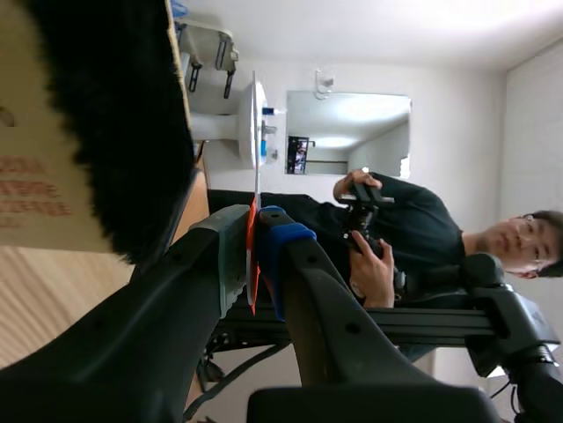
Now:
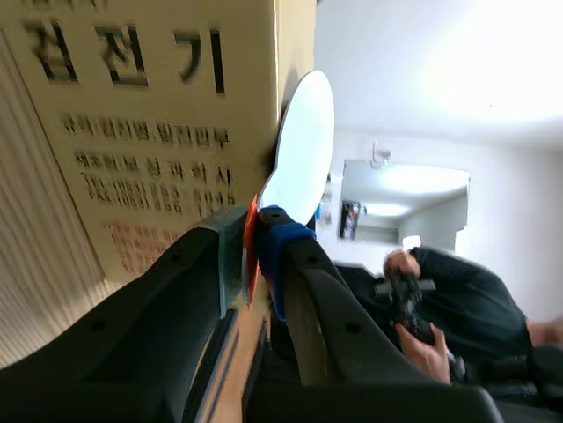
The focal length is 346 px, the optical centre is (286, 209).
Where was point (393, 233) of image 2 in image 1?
[343, 165]
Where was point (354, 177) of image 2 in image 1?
[298, 109]
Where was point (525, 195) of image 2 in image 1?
[462, 117]
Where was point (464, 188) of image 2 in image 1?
[406, 114]
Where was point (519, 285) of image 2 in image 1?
[456, 204]
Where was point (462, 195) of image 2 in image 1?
[404, 121]
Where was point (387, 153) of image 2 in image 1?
[330, 82]
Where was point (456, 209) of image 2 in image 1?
[399, 136]
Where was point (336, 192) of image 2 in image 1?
[281, 126]
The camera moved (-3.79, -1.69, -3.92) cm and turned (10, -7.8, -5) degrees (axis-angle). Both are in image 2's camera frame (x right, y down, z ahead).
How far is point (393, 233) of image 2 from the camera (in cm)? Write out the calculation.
In image 1: (343, 165)
Lens distortion: small
Corrected for the turn = (343, 165) rotated by (-10, 7.8, 5) degrees = (393, 233)
Disparity in x = 393 − 393 = 0 px, too small to triangulate
Depth by eye ≈ 267.3 cm
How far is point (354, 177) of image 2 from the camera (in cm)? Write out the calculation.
In image 1: (298, 109)
Lens distortion: small
Corrected for the turn = (298, 109) rotated by (-10, 7.8, 5) degrees = (350, 174)
Disparity in x = 350 − 354 = -4 px, too small to triangulate
Depth by eye ≈ 269.3 cm
